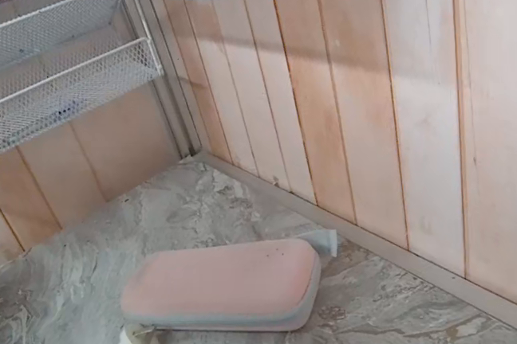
Operator: Tell me if the pink case near (238,285) would slide into a 20 cm opening without touching the sides.
Robot: yes
